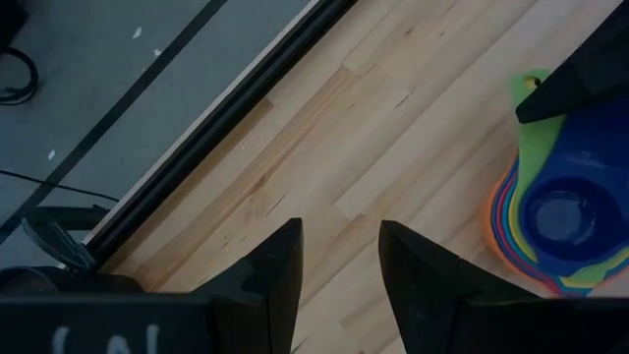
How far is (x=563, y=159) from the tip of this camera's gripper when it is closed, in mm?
167

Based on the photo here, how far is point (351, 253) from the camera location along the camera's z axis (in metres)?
0.284

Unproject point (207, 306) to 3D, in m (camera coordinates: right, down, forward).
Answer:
(-0.012, 0.014, 0.034)

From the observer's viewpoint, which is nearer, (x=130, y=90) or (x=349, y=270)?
(x=349, y=270)

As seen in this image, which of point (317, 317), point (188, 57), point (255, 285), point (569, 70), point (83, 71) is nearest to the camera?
point (255, 285)

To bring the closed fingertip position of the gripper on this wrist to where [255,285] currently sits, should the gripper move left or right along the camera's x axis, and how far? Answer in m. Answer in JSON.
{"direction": "left", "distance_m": 0.022}

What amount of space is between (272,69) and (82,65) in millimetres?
1693

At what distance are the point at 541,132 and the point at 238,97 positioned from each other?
0.256m

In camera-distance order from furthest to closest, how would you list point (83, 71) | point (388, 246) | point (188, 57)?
point (83, 71)
point (188, 57)
point (388, 246)

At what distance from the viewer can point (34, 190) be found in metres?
1.484

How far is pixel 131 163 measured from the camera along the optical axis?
137.3 centimetres

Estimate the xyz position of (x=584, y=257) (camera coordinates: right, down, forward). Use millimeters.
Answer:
(158, 45, 185)

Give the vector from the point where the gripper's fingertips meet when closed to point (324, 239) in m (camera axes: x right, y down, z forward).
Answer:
(-0.003, 0.035, 0.182)

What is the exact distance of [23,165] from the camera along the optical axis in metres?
1.522

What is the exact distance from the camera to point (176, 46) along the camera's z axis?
141.6 centimetres

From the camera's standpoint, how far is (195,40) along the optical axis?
4.575ft

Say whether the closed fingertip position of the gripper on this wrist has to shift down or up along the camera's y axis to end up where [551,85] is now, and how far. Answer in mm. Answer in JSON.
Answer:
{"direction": "up", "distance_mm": 74}

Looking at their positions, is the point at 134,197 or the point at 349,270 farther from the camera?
the point at 134,197

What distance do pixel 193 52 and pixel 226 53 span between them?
167 mm

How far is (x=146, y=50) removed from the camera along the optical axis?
4.761 feet

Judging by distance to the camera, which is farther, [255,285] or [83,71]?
[83,71]

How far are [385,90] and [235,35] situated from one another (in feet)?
4.071

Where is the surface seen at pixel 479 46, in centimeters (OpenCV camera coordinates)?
(14.8, -12.1, 28.7)

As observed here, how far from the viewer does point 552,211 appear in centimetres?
19.9

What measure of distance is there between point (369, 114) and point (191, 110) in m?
1.214

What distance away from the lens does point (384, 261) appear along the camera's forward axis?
3.85 inches

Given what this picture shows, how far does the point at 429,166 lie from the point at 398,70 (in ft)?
0.319
